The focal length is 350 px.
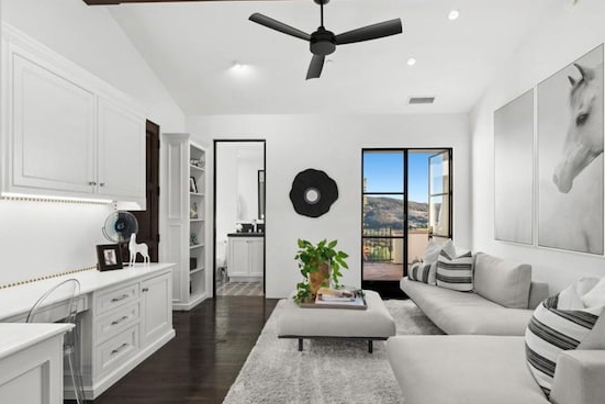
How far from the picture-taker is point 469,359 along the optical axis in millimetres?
1827

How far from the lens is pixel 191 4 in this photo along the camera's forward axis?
353 cm

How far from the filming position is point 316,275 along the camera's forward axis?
341 centimetres

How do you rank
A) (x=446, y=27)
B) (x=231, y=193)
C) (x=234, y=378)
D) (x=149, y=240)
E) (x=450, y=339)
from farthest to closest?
1. (x=231, y=193)
2. (x=149, y=240)
3. (x=446, y=27)
4. (x=234, y=378)
5. (x=450, y=339)

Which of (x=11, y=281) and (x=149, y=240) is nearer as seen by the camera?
(x=11, y=281)

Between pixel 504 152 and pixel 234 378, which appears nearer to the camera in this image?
pixel 234 378

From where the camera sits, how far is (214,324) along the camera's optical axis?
13.2 feet

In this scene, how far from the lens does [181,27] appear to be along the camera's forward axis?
12.5 feet

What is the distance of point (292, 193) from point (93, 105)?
2.93 meters

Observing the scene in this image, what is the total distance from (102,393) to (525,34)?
4.89m

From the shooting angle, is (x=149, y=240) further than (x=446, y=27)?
Yes

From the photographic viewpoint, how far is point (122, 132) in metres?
3.19

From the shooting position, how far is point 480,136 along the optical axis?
4.75 m

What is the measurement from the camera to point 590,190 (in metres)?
2.60

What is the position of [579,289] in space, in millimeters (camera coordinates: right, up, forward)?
(1597, -504, 1956)

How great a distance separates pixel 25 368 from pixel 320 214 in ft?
13.9

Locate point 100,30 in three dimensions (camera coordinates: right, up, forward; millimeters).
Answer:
(-1915, 1633, 3495)

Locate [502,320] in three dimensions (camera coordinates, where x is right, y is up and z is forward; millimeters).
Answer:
(1551, -915, 2653)

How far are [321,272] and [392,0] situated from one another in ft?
8.80

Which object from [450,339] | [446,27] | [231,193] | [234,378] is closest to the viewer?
[450,339]

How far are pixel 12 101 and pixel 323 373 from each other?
2.66 m

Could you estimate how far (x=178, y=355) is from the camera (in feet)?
10.4

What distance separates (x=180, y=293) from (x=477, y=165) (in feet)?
14.3
